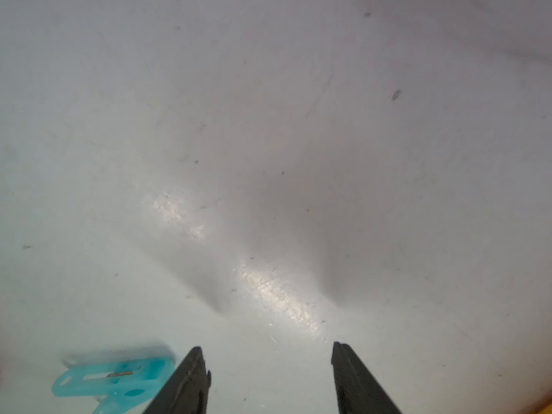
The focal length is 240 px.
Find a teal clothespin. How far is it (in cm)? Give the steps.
Pixel: (130, 381)
Edge pixels: (105, 363), (129, 409)
Size in the image = √((129 - 105)² + (409 - 363)²) = 52 px
Real size ≈ 2.5 cm
Distance from the camera = focal length · real size / size in the image = 240 · 2.5 / 52 = 11.5 cm
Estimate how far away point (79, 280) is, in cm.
10.3
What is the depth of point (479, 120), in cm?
8.0
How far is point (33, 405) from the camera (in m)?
0.133
